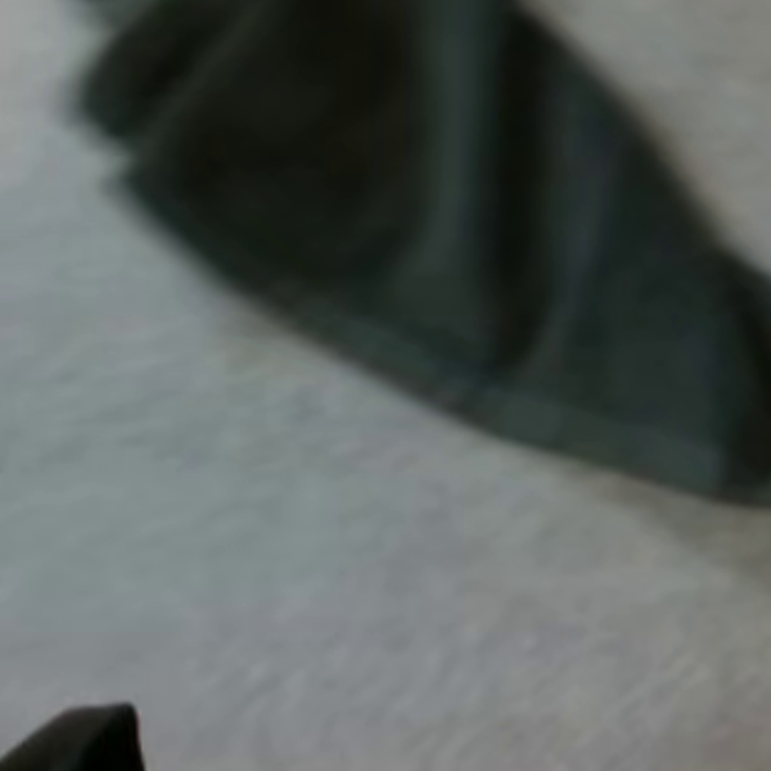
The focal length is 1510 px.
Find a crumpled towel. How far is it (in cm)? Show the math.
Pixel: (452, 234)
Edge pixels: (351, 361), (638, 117)
Size in the image = √((638 − 351)² + (361 − 117)²) = 377 px
Real size ≈ 10.8 cm
Distance from the camera = focal length × real size ÷ size in the image = 1510 × 10.8 ÷ 377 = 43.3 cm
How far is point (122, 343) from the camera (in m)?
0.452
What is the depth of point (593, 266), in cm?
42.1
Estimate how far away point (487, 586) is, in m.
0.406
